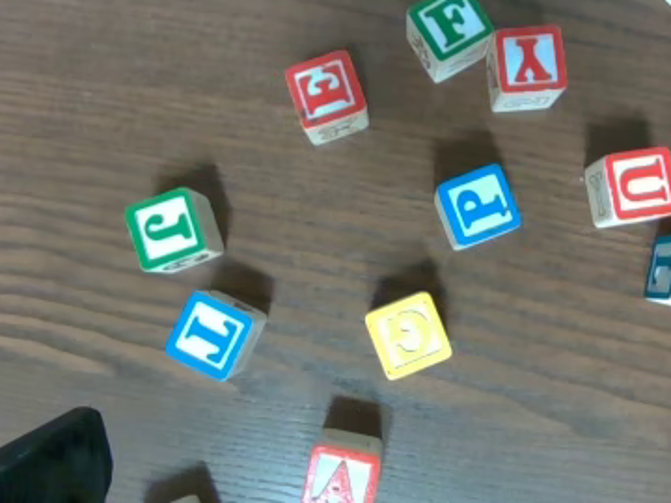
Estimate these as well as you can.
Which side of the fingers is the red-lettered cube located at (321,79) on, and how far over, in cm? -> Left 3.2 cm.
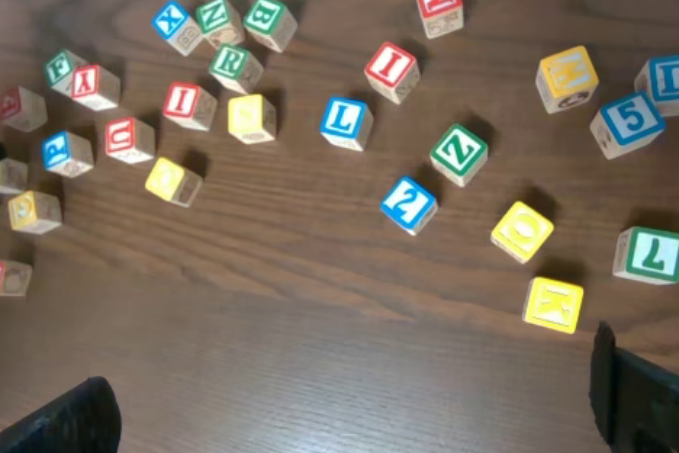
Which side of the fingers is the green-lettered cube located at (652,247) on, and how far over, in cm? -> Right 19.3 cm.
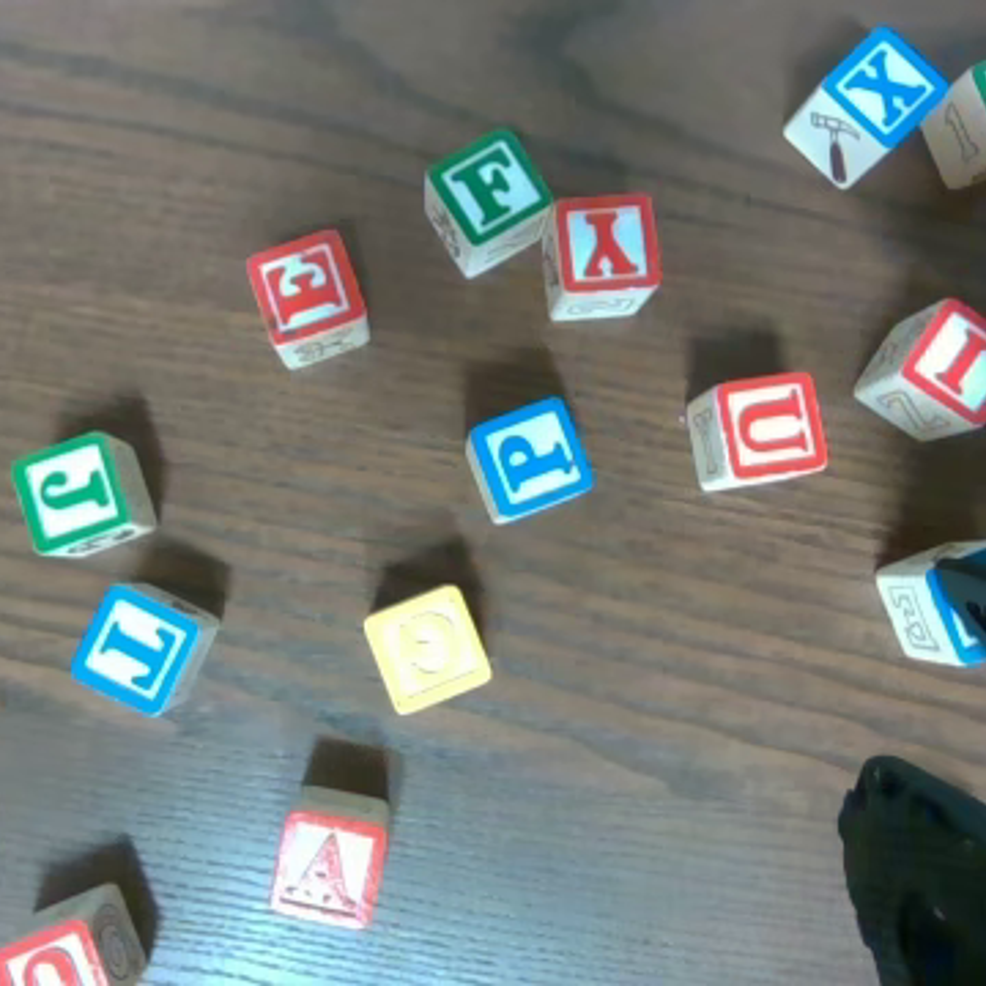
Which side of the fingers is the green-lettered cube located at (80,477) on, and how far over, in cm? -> Left 9.7 cm.
